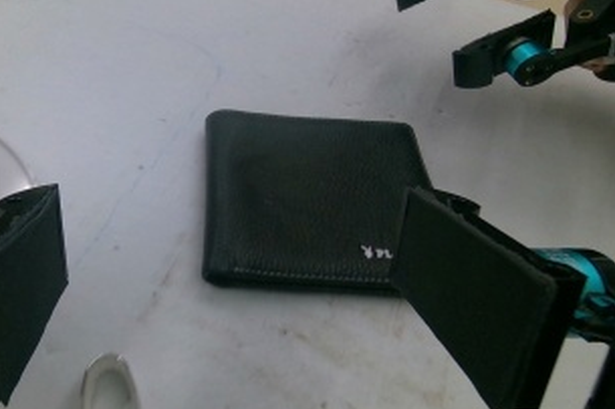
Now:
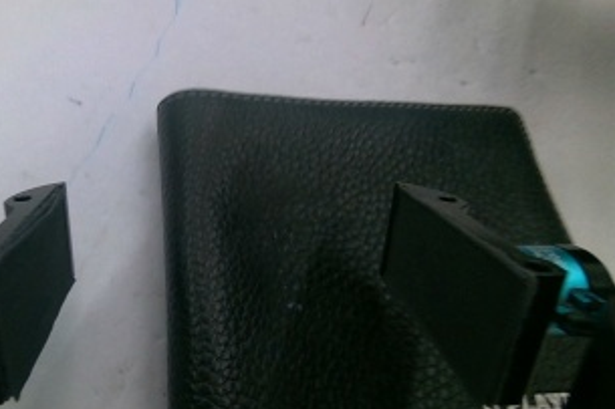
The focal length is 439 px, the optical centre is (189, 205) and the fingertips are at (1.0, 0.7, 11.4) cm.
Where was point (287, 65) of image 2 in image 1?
[282, 104]
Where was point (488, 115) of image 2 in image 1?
[391, 127]
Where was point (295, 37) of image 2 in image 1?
[288, 91]
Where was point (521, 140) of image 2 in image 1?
[411, 140]
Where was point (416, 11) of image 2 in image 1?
[365, 78]
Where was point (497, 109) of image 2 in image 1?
[397, 124]
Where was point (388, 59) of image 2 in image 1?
[344, 103]
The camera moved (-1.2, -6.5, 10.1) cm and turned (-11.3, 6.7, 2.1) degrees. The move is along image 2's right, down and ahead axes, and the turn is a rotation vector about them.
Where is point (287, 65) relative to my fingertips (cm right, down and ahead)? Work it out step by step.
Match in image 1: (282, 104)
Lens distortion: small
Corrected for the turn = (282, 104) rotated by (11.3, -6.7, -2.1) degrees = (228, 7)
Disparity in x = 228 - 287 = -59 px
Pixels from centre = 228 - 189 = 39 px
Depth = (focal length * move right - pixels from centre * move ahead) / disparity = (439 * (-1.2) - 39 * 10.1) / (-59) = (-526.8 - 393.9) / (-59) = -920.7 / (-59) = 15.6 cm
Right of the camera = (x - centre x) * depth / focal length = (287 - 189) * 15.6 / 439 = 3.5 cm
Down from the camera = (y - centre y) * depth / focal length = (65 - 205) * 15.6 / 439 = -5.0 cm
From the fingertips = (right, down, depth) - fingertips = (3.5, -5.0, 15.6) - (1.0, 0.7, 11.4) = (2.5, -5.7, 4.2) cm
Is that point where the fingertips would close? no
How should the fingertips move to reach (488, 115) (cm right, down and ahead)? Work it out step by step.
Match in image 1: (391, 127)
Lens distortion: small
Corrected for the turn = (391, 127) rotated by (11.3, -6.7, -2.1) degrees = (337, 32)
Disparity in x = 337 - 488 = -151 px
Pixels from centre = 337 - 189 = 148 px
Depth = (focal length * move right - pixels from centre * move ahead) / disparity = (439 * (-1.2) - 148 * 10.1) / (-151) = (-526.8 - 1494.8) / (-151) = -2021.6 / (-151) = 13.4 cm
Right of the camera = (x - centre x) * depth / focal length = (488 - 189) * 13.4 / 439 = 9.1 cm
Down from the camera = (y - centre y) * depth / focal length = (115 - 205) * 13.4 / 439 = -2.7 cm
From the fingertips = (right, down, depth) - fingertips = (9.1, -2.7, 13.4) - (1.0, 0.7, 11.4) = (8.1, -3.4, 2.0) cm
Is that point where the fingertips would close? no
